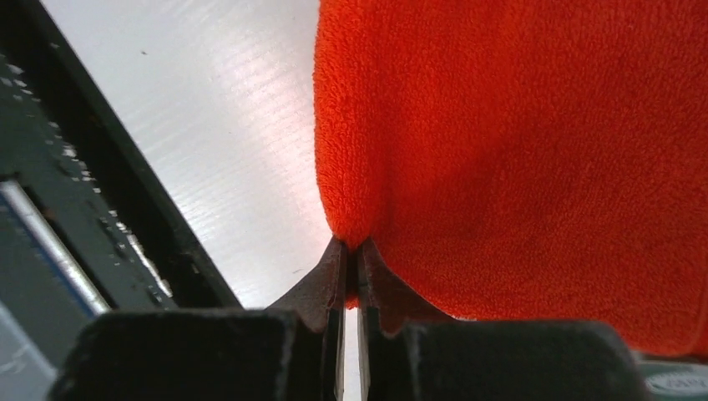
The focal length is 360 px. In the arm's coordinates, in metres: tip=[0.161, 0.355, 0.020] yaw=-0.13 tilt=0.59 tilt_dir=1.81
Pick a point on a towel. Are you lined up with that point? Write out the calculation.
Towel: pixel (512, 110)
Where the gripper would land: (353, 241)
Offset right in the picture ≈ 0.055 m
Offset up in the picture ≈ 0.055 m
Picture right, in the arm's axes = (cos(yaw), sin(yaw)) = (cos(-0.13), sin(-0.13)) = (0.992, -0.130)
Picture up, in the arm's axes = (-sin(yaw), cos(yaw)) = (0.130, 0.992)
Move = offset right × picture right + offset up × picture up = 0.055 × (0.992, -0.130) + 0.055 × (0.130, 0.992) = (0.062, 0.047) m
New position = tip + move = (0.161, 0.355) + (0.062, 0.047) = (0.223, 0.402) m
Length of the move = √(0.062² + 0.047²) = 0.078 m
Lined up (within 0.02 m)? 0.078 ≥ 0.02, so no
